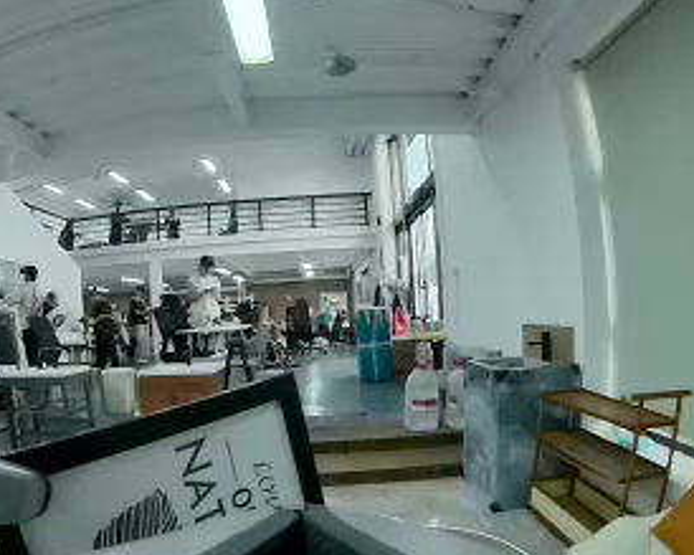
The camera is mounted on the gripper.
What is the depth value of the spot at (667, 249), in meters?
1.590 m
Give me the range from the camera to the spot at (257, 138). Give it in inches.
119.3 in
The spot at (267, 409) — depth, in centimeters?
24.3 cm
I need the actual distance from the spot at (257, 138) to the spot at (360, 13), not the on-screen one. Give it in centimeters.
130.8 cm
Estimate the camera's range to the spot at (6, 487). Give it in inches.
4.3 in
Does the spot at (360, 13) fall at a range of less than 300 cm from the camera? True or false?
True
